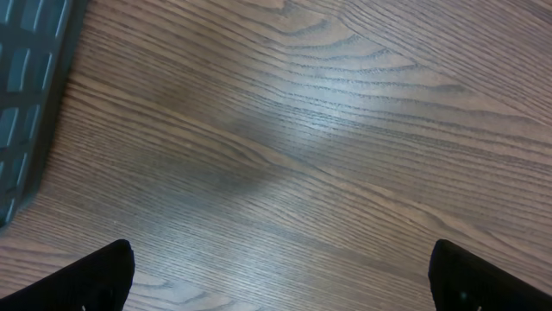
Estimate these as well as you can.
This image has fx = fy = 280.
hey which is further back, the spot at pixel (166, 29) or the spot at pixel (336, 188)
A) the spot at pixel (336, 188)
B) the spot at pixel (166, 29)
A) the spot at pixel (336, 188)
hey which is further back, the spot at pixel (388, 259) or the spot at pixel (232, 68)
A) the spot at pixel (388, 259)
B) the spot at pixel (232, 68)
A) the spot at pixel (388, 259)
What depth does the camera see the spot at pixel (345, 118) at?
A) 17.4 cm
B) 26.2 cm
C) 11.5 cm
B) 26.2 cm
The spot at pixel (336, 259) closer than 17 cm to the lens?
A) No
B) Yes
A) No
Depth to the spot at pixel (316, 296), please.
A) 64.3 cm
B) 138.8 cm
C) 29.8 cm
D) 299.7 cm
C) 29.8 cm
Find the real distance, not the image one, between the spot at pixel (166, 29) and the spot at pixel (388, 259).
A) 30.9 cm
B) 21.3 cm
A) 30.9 cm
Judging from the image, how far is the spot at pixel (316, 296) from the spot at pixel (336, 188)?
A) 12.1 cm
B) 25.8 cm
A) 12.1 cm
